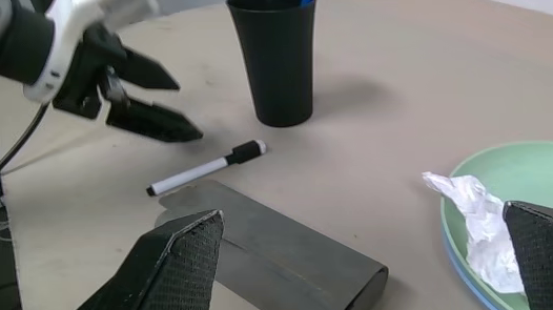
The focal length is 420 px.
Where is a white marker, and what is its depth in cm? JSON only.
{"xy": [252, 149], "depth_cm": 38.1}
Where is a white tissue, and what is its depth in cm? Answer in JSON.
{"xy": [491, 255], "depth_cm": 23.0}
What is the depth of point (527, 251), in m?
0.09
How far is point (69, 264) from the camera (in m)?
0.29
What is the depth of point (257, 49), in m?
0.37
